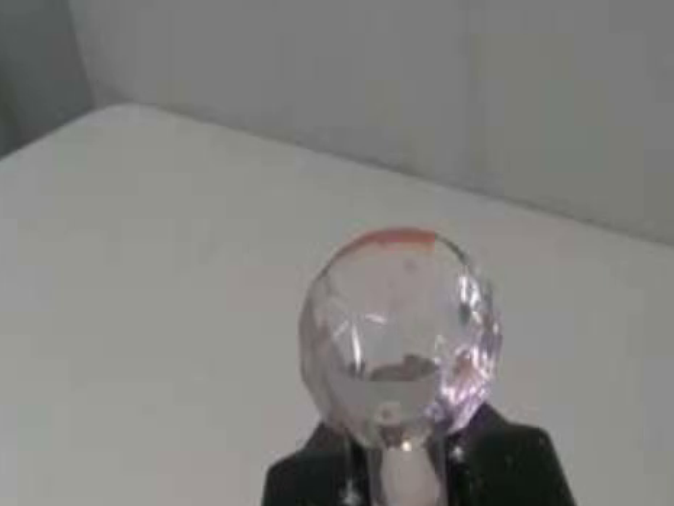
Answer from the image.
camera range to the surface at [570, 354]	233 millimetres.
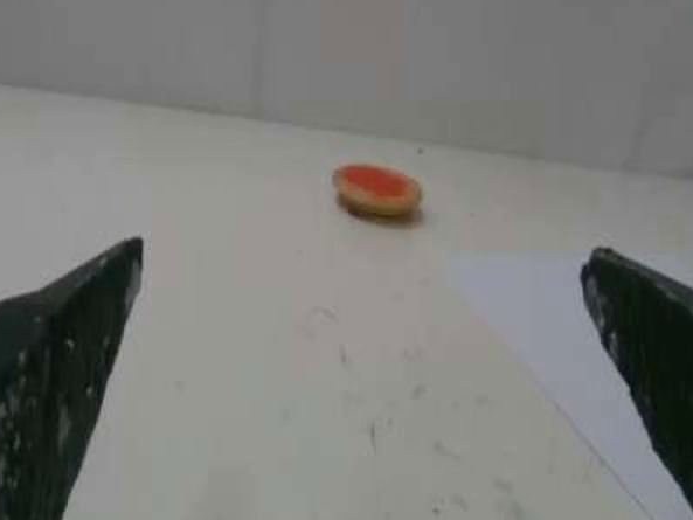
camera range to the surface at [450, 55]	637 millimetres.
